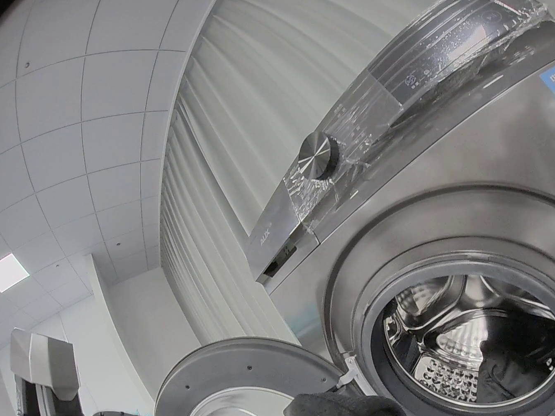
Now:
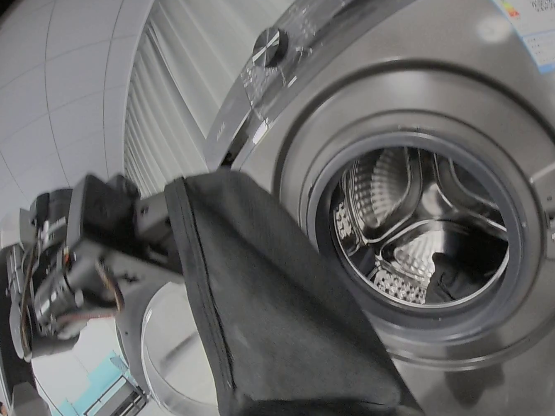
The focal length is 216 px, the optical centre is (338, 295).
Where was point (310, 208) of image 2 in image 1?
[365, 329]
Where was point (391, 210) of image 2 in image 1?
[433, 299]
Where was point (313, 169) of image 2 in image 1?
[368, 289]
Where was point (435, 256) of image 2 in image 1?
[483, 345]
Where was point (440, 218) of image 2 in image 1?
[484, 306]
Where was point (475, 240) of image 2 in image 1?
[517, 322]
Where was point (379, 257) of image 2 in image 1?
[421, 344]
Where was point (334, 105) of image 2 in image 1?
[392, 228]
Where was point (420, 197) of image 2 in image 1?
[464, 287]
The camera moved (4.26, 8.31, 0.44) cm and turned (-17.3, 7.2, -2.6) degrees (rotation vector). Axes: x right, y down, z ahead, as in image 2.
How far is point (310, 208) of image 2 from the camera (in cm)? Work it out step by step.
Match in image 1: (365, 329)
Lens distortion: small
With the camera's turn undone = (365, 329) rotated by (17.3, -7.2, 2.6) degrees = (337, 264)
Disparity in y = 264 - 208 = 56 px
Pixels from centre = 264 - 295 = -31 px
Depth = (focal length * move down - pixels from centre * move ahead) / disparity = (216 * 8.31 - (-31) * 0.44) / 56 = (1794.96 - (-13.64)) / 56 = 1808.6 / 56 = 32.3 cm
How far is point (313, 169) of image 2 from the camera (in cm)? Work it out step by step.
Match in image 1: (368, 289)
Lens distortion: too large to triangulate
Estimated depth ≈ 28.0 cm
